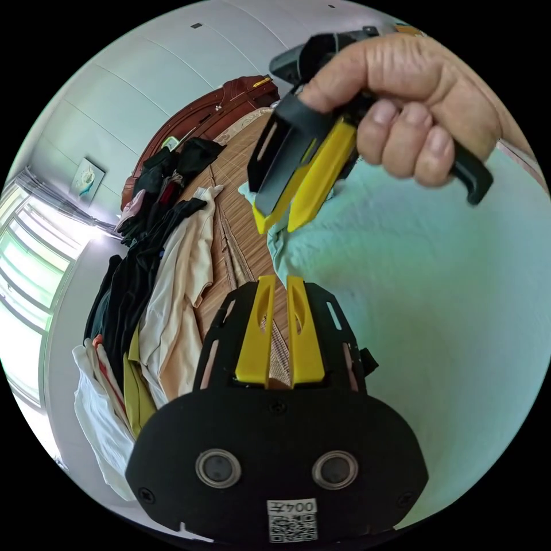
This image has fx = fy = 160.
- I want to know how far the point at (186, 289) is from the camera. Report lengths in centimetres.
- About 35.0 centimetres.
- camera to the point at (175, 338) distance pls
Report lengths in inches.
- About 11.1 inches.
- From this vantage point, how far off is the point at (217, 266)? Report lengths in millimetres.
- About 342 millimetres.
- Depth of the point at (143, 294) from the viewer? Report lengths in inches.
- About 12.8 inches.
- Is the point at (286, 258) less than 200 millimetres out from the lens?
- No.
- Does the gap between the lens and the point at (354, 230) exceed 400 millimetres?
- No.
